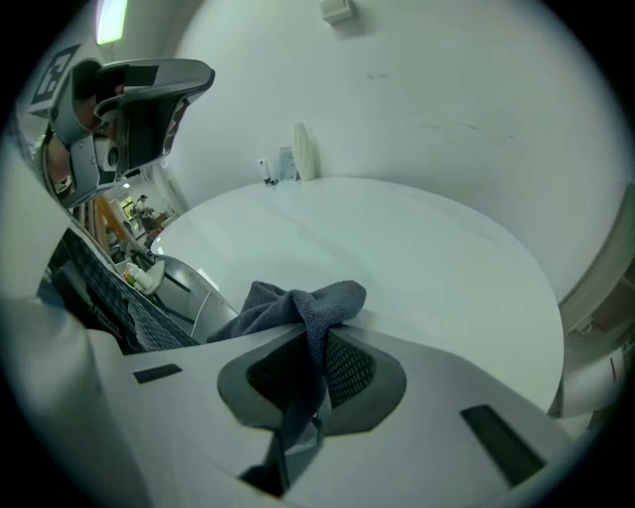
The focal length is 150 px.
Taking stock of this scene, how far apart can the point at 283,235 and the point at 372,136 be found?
415 mm

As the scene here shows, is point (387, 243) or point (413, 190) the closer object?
point (387, 243)

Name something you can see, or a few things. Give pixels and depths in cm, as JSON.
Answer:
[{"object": "cloth", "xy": [298, 302], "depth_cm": 9.8}, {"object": "tabletop", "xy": [416, 258], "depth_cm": 17.0}]

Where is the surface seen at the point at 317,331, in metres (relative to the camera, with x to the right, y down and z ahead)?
(0.001, 0.050, 0.087)

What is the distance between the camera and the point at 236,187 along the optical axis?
0.943 m

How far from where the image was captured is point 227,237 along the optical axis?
0.964 ft

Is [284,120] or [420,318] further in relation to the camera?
[284,120]

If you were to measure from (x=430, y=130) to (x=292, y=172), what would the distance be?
506 millimetres

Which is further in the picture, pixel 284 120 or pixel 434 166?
pixel 284 120

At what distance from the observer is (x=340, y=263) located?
7.35 inches

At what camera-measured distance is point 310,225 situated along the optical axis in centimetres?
27.1

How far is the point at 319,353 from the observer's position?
0.298 feet

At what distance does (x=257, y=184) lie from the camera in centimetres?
69.9

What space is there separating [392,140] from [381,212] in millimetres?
285

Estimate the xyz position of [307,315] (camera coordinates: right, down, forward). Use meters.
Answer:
(-0.006, 0.041, 0.092)

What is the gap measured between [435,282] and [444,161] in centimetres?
40.1

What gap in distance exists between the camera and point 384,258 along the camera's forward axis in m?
0.180

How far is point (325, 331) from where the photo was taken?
0.288 feet
